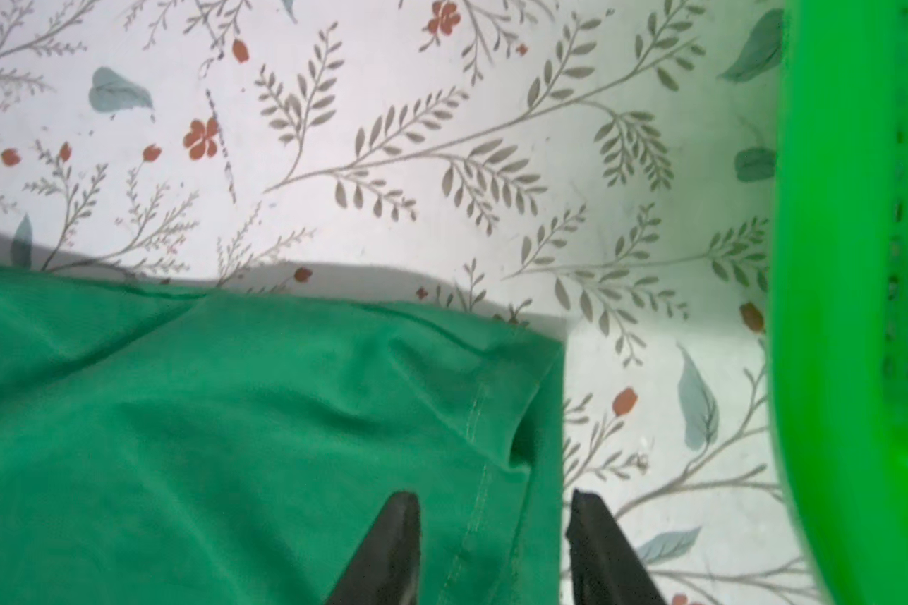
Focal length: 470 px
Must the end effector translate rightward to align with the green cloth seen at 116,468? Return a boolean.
False
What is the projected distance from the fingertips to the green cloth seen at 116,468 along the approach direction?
7 cm.
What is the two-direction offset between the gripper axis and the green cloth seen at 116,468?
Left by 15 cm, down by 7 cm.
